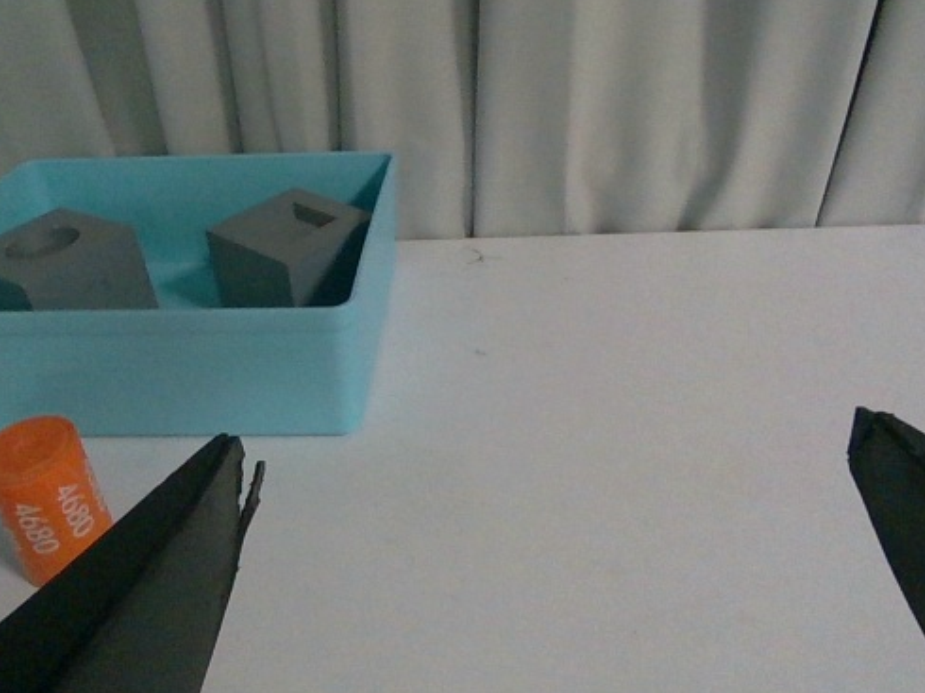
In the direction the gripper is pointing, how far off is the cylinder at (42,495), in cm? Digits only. 17.8
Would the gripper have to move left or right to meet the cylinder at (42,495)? left
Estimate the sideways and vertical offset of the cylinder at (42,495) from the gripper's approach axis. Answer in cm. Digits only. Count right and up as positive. (-20.7, -20.2)
